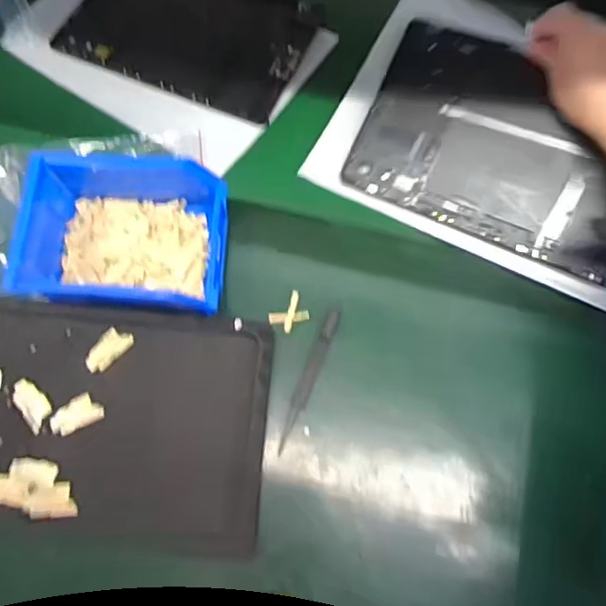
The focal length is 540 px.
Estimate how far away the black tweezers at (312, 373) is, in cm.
40.9
